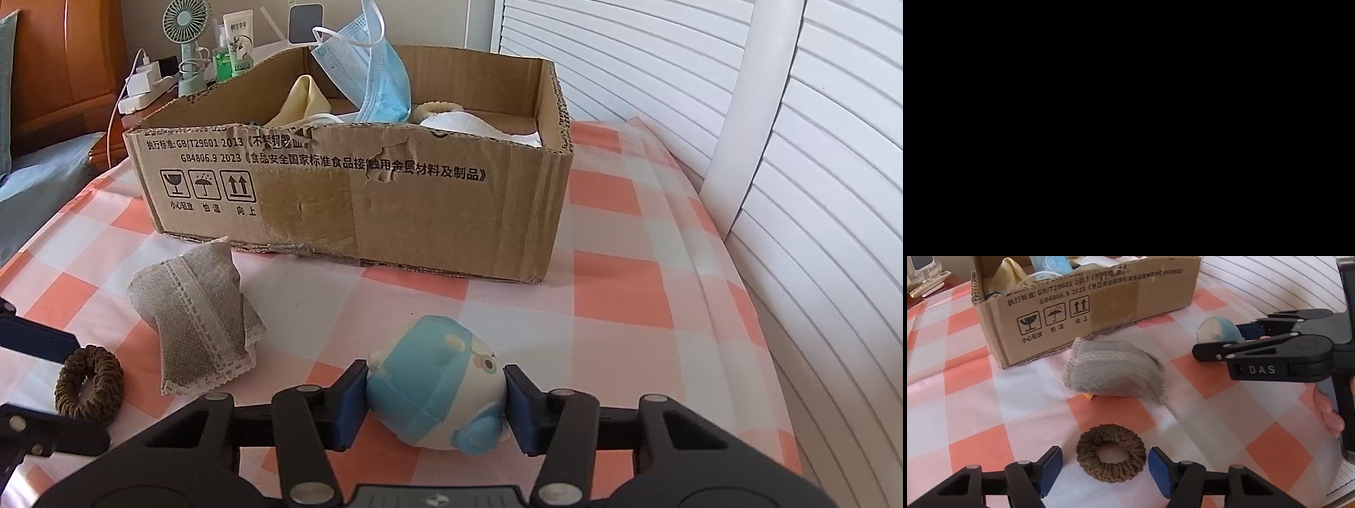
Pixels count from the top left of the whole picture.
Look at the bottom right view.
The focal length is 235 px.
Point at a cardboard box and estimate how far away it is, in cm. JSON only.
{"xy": [1096, 309], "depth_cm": 21.7}
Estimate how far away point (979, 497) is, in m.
0.066
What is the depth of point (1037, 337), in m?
0.204
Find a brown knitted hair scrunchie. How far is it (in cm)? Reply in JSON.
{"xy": [1110, 453], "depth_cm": 15.7}
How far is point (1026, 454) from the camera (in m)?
0.165
